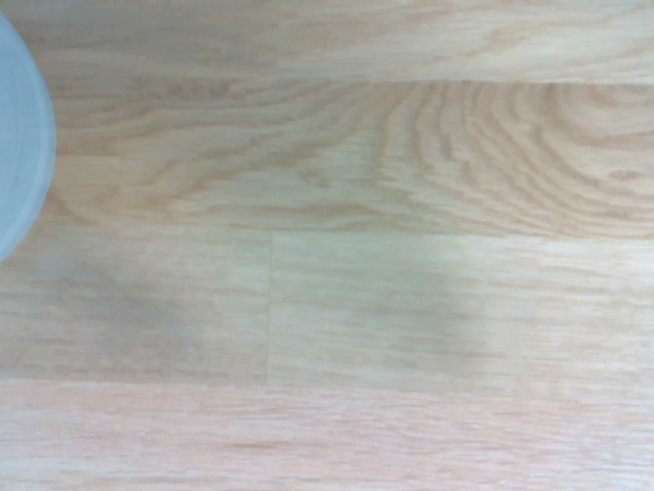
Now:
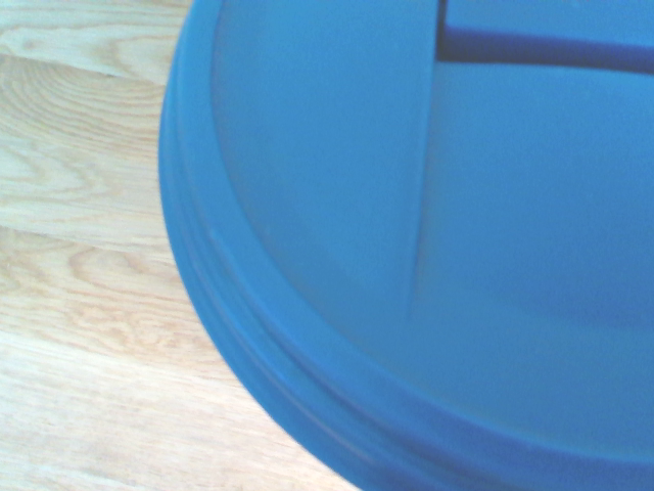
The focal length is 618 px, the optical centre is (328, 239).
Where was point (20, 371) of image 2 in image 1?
out of view
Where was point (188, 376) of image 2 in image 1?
out of view
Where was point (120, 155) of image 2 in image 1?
out of view
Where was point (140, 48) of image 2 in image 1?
out of view
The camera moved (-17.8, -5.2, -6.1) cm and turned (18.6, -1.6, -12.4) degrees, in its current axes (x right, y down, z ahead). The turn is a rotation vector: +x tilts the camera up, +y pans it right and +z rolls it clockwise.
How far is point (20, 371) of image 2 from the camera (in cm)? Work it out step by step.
In image 1: out of view, so can't triangulate
Depth by eye ≈ 30.9 cm
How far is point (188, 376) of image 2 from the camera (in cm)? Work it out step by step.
In image 1: out of view, so can't triangulate
Depth by eye ≈ 30.7 cm
